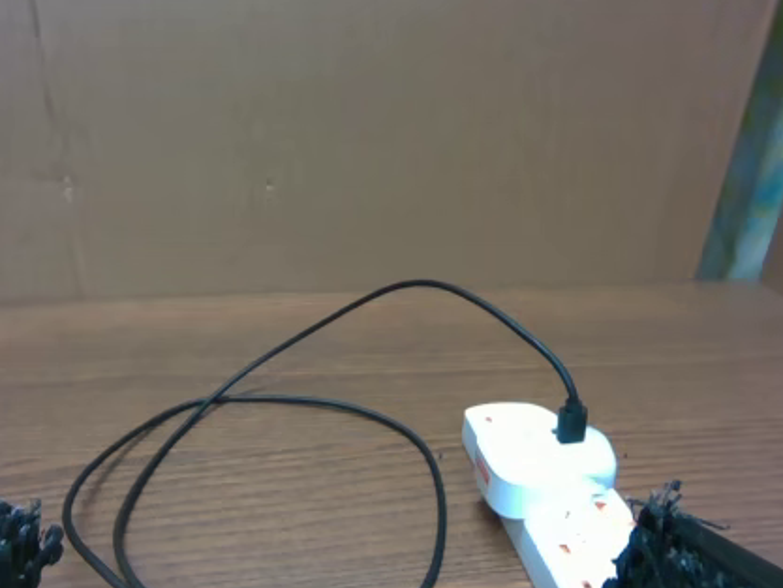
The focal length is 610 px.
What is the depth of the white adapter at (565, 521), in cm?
32.4
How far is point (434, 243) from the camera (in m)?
0.63
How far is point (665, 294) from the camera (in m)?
0.64
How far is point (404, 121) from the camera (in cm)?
58.1
